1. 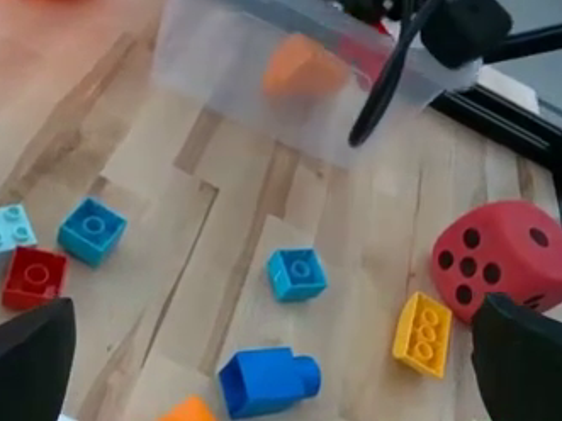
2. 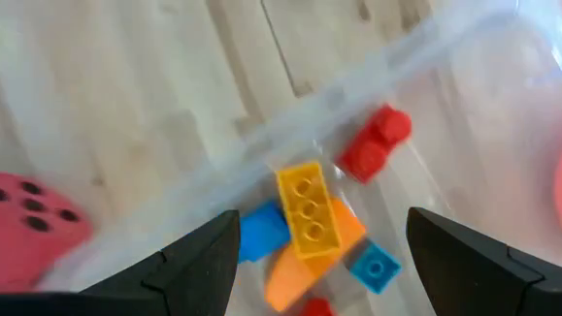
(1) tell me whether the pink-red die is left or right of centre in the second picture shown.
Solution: left
